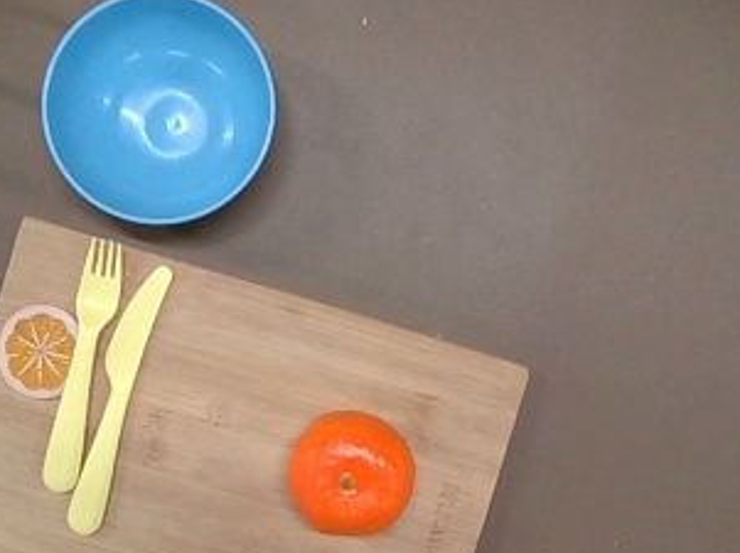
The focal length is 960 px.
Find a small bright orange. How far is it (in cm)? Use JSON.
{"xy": [352, 465], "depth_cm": 53.8}
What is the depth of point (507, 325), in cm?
60.7
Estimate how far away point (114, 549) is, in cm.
59.5
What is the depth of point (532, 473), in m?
0.610
